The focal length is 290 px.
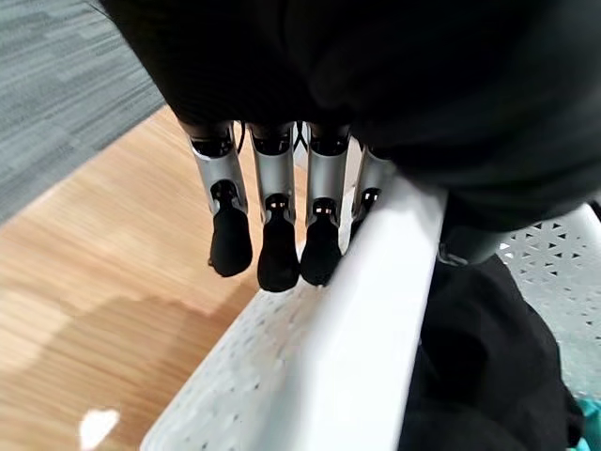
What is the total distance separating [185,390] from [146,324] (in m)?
0.084

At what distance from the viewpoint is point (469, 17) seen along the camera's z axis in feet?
0.142

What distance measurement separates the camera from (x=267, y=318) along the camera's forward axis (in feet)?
0.579

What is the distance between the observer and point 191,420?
159 mm

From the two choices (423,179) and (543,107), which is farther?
(423,179)

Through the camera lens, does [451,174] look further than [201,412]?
No

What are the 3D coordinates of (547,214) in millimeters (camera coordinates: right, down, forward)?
(64, -7, 77)

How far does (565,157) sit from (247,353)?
0.150 meters

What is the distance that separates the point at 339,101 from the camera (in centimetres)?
6.6

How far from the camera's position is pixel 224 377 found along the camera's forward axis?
153 mm

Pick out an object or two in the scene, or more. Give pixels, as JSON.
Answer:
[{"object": "black cloth", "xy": [487, 357]}]

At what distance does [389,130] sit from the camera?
6.6 cm

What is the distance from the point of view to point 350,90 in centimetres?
6.2

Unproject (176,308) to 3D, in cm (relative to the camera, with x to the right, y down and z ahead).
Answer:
(-12.1, 6.1, 27.2)

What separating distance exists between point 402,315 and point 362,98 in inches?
1.89

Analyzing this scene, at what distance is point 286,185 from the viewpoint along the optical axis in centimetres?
13.0

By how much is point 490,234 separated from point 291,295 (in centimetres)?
10.9

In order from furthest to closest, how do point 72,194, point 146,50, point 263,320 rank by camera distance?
1. point 72,194
2. point 263,320
3. point 146,50
